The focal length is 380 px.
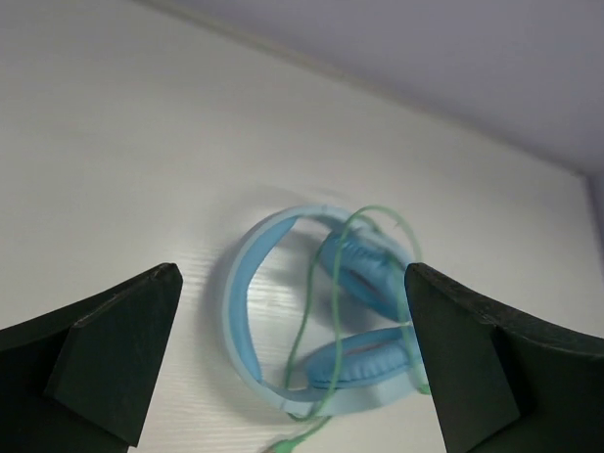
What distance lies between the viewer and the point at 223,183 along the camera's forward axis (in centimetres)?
39.9

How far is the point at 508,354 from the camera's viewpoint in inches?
2.94

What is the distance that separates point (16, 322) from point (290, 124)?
329 mm

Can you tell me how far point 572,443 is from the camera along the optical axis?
2.40 inches

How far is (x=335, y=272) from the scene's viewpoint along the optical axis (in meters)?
0.374

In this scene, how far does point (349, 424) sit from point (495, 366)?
34.0 cm

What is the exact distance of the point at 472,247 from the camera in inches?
20.83

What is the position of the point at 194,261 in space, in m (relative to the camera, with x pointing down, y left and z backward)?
(0.033, 0.101, -0.361)

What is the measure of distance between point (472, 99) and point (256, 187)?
37.4 centimetres

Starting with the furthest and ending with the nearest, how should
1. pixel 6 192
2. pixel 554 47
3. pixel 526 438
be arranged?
pixel 554 47 > pixel 6 192 > pixel 526 438

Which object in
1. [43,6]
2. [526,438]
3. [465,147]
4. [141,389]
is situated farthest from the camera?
[465,147]

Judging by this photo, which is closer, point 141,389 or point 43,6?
point 141,389

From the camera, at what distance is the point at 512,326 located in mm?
82

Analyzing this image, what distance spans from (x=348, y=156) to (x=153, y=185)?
23.9 centimetres

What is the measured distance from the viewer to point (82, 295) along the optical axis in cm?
31.4

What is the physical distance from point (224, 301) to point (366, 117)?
0.331m

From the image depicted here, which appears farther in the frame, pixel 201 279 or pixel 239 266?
pixel 201 279

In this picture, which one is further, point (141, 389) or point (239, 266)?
point (239, 266)

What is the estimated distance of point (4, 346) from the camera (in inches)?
2.80

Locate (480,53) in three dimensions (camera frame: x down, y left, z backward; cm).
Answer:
(-22.5, -23.1, -49.1)

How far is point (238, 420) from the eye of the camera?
33.5cm

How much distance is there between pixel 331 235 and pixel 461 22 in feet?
1.014

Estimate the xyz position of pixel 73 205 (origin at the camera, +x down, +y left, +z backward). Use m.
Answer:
(-0.018, 0.198, -0.332)
